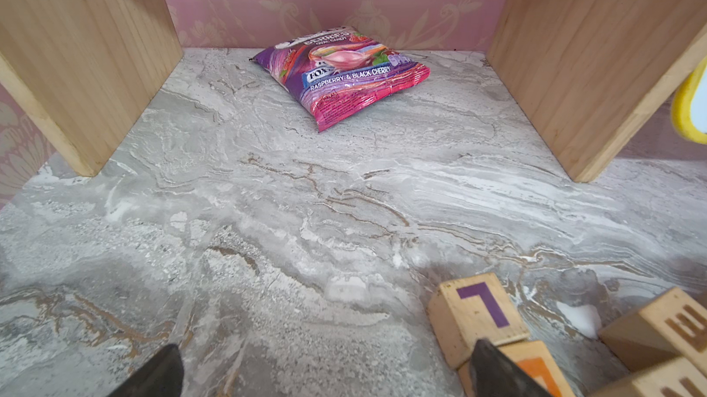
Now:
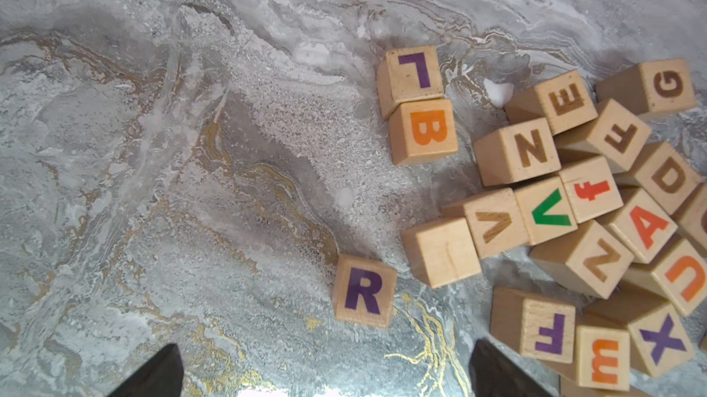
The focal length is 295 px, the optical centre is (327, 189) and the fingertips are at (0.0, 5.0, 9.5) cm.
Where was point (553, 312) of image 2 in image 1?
out of view
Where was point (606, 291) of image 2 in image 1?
out of view
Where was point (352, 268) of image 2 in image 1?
out of view
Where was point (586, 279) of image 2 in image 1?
out of view
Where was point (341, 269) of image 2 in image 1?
out of view
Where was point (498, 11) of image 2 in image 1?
[534, 229]
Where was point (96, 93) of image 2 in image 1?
[80, 360]
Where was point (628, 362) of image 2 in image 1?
out of view
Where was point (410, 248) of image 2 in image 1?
out of view
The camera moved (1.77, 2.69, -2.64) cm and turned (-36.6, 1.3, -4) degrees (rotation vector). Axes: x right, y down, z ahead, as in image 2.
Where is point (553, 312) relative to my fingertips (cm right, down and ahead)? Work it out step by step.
Same point in image 1: out of view, so can't triangulate
Estimated depth ≈ 15.8 cm
Right of the camera ≈ 12.1 cm
Down from the camera ≈ 6.2 cm
Offset = (right, down, depth) - fingertips = (12.1, 6.2, 15.8) - (0.0, 5.0, 9.5) = (12.1, 1.2, 6.3) cm
Between the fingers? no
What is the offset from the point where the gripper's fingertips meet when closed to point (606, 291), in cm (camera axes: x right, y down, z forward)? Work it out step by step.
Same point in image 1: out of view, so can't triangulate
Estimated depth ≈ 16.0 cm
Right of the camera ≈ 15.2 cm
Down from the camera ≈ 5.2 cm
Offset = (right, down, depth) - fingertips = (15.2, 5.2, 16.0) - (0.0, 5.0, 9.5) = (15.2, 0.2, 6.5) cm
Between the fingers? no
